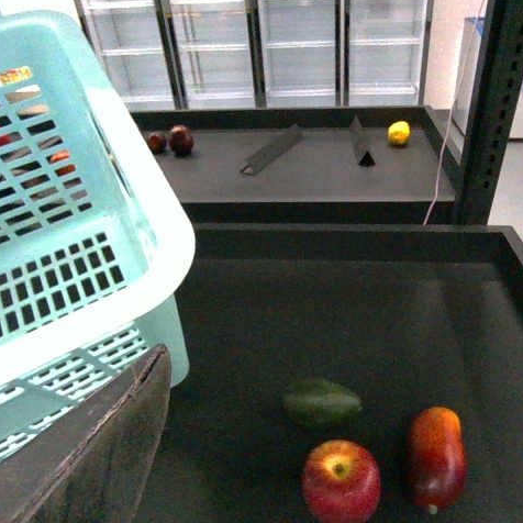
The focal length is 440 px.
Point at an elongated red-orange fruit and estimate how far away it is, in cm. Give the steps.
Location: (438, 456)
Edge pixels: (408, 460), (466, 460)
Span in pixels = 466 - 408 = 58 px
Actual span ≈ 6.2 cm
Distance from the camera = focal length * actual span / span in pixels = 440 * 6.2 / 58 = 47.0 cm
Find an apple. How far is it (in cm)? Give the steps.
Location: (340, 479)
Edge pixels: (302, 481), (380, 481)
Span in pixels = 380 - 302 = 78 px
Actual span ≈ 7.8 cm
Distance from the camera = focal length * actual span / span in pixels = 440 * 7.8 / 78 = 44.0 cm
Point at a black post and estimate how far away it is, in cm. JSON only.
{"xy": [497, 104], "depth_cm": 71.2}
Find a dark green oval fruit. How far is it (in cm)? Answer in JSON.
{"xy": [321, 402], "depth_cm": 52.6}
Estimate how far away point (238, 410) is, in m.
0.568
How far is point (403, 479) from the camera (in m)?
0.482
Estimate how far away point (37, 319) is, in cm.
36.9
